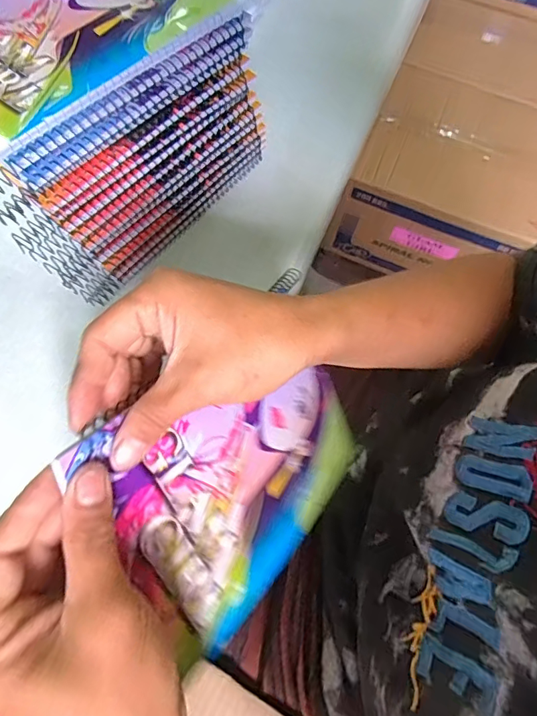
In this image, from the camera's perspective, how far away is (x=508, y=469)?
0.809 ft

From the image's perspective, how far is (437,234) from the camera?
2.965 feet

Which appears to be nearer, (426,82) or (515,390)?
(515,390)

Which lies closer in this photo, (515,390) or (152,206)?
(515,390)

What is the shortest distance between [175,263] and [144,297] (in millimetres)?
215

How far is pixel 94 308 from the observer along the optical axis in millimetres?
385

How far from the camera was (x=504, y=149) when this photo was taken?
0.87m

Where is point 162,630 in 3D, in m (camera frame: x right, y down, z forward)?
(-0.043, 0.106, 0.208)

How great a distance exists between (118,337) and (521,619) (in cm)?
19.8

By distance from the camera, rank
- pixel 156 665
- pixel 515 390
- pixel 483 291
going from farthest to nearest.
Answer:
pixel 483 291
pixel 515 390
pixel 156 665

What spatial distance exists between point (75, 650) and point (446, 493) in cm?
19.4

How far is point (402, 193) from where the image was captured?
0.86 m

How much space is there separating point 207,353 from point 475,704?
7.03 inches

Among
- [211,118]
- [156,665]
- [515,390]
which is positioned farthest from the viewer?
[211,118]

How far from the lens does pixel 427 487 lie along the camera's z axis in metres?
0.30

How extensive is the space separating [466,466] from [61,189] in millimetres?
297

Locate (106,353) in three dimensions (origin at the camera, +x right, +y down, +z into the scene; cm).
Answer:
(-7.4, -0.4, 21.2)

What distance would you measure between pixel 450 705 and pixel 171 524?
0.465ft

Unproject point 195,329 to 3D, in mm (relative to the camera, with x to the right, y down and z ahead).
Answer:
(-33, -14, 209)

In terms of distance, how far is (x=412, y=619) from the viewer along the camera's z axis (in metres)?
0.27

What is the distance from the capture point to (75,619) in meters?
0.19

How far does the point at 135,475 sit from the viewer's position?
0.23 meters

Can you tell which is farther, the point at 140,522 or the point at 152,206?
the point at 152,206
